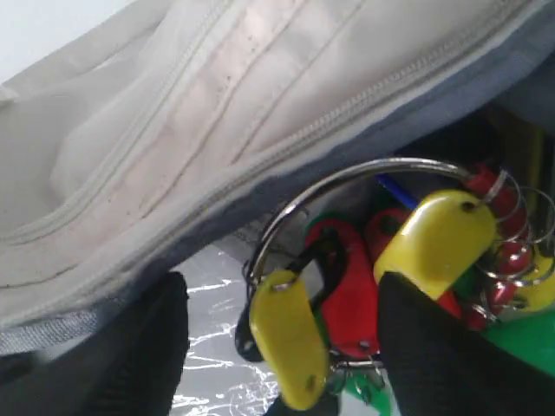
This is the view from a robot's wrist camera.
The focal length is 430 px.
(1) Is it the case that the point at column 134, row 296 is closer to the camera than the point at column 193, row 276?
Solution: Yes.
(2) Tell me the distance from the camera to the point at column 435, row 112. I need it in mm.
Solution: 106 mm from the camera.
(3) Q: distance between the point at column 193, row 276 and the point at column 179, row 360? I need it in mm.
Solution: Roughly 58 mm in a straight line.
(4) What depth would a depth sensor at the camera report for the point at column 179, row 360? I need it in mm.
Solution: Close to 112 mm.
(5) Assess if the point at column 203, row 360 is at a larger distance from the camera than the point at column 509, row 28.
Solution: Yes.
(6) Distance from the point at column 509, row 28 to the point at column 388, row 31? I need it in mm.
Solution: roughly 27 mm
